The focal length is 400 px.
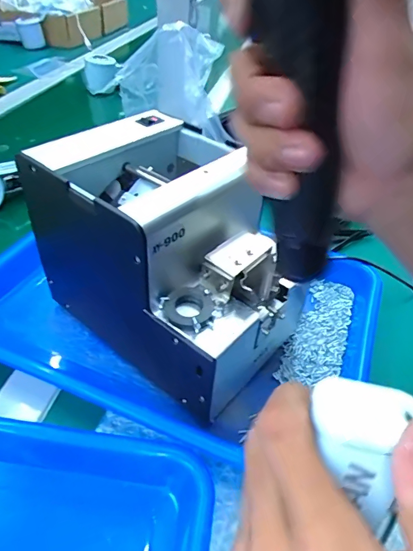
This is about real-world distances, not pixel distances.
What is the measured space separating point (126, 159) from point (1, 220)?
0.930 feet

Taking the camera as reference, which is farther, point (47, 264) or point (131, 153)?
point (47, 264)

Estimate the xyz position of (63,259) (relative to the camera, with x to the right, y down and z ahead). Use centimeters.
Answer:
(-11.1, -1.2, 31.2)

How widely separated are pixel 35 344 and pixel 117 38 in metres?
1.093

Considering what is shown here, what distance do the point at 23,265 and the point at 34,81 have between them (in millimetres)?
643

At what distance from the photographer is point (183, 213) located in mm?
234

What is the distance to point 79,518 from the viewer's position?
0.791ft

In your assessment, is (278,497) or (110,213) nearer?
(278,497)

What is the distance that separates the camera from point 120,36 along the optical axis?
115.4cm

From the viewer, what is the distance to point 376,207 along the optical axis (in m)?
0.202

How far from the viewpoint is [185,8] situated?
1.560ft

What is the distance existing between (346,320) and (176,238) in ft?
0.674

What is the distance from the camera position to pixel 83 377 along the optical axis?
0.301 m

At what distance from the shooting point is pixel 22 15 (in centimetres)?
103.2

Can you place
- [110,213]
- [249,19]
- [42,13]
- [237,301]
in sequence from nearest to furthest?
[249,19]
[110,213]
[237,301]
[42,13]

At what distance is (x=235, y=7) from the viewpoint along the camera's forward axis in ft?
0.538

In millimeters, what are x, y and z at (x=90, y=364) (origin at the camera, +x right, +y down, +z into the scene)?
(-91, 69, 314)

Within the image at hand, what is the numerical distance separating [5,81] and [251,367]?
833mm

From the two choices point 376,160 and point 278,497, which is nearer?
point 278,497

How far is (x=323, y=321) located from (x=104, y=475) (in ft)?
0.728

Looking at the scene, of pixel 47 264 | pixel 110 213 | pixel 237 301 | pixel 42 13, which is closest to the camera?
pixel 110 213

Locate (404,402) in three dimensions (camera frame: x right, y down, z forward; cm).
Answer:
(7.2, 4.7, 14.6)

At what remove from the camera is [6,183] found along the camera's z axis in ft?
1.582
